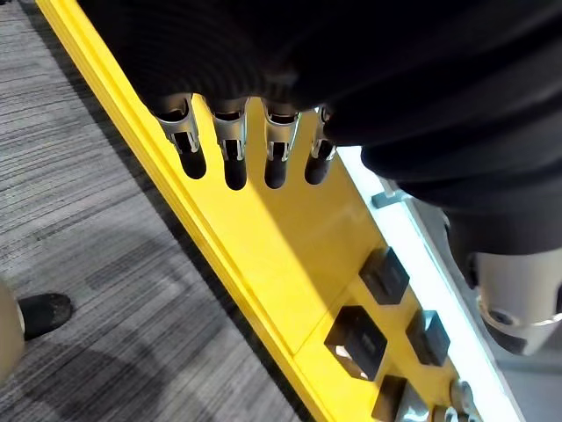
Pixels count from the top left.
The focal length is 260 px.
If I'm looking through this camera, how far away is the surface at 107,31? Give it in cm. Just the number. 6.2
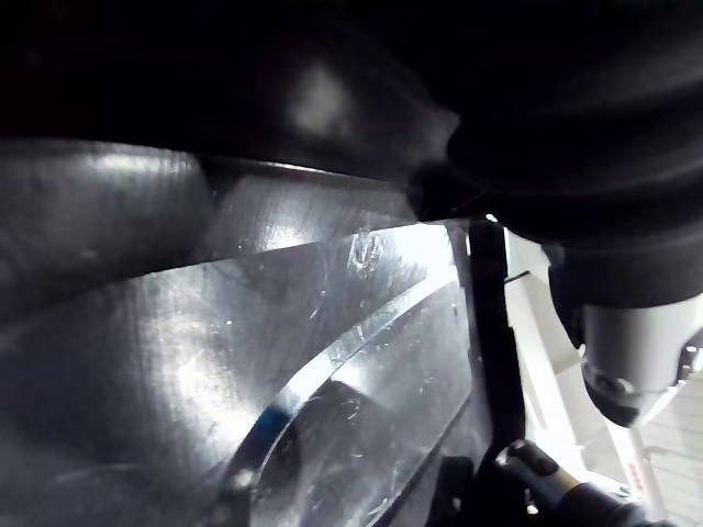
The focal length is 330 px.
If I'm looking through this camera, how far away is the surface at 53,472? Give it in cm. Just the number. 8.9
